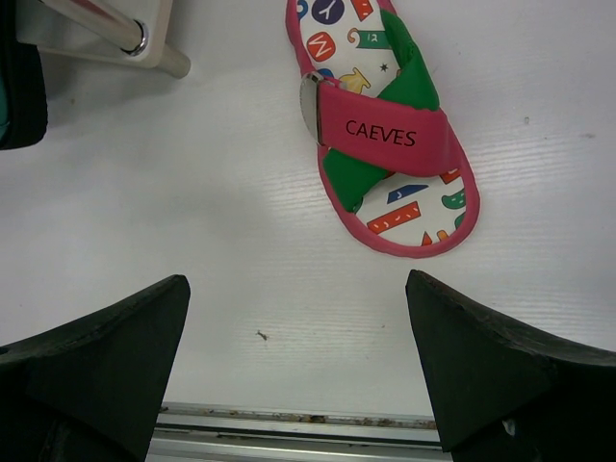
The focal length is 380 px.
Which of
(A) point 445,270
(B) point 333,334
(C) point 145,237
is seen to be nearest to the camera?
(A) point 445,270

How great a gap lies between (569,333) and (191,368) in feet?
1.115

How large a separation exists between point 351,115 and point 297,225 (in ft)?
0.426

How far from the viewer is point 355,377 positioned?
0.337 meters

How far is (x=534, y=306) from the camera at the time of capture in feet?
0.965

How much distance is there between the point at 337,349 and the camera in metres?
0.341

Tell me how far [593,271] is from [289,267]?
242 mm

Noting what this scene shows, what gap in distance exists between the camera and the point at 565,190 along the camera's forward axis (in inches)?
11.25

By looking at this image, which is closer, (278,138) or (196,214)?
(278,138)

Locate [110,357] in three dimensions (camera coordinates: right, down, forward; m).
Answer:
(-0.048, 0.030, 0.091)

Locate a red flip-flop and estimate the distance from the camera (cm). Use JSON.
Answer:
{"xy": [385, 125], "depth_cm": 23.6}

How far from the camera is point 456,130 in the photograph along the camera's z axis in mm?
307

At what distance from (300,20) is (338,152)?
119 millimetres

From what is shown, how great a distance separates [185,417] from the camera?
393 millimetres

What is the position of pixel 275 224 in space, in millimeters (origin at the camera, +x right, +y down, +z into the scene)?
(-32, -8, 355)

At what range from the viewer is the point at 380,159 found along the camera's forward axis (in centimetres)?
24.7

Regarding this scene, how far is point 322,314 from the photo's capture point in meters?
0.344

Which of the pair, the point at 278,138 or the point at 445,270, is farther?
the point at 278,138

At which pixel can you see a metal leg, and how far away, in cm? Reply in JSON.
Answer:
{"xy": [144, 38], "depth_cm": 31.3}
